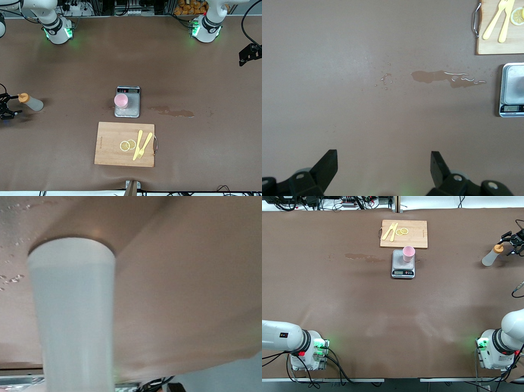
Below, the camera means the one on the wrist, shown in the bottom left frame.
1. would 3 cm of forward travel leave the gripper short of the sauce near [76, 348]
yep
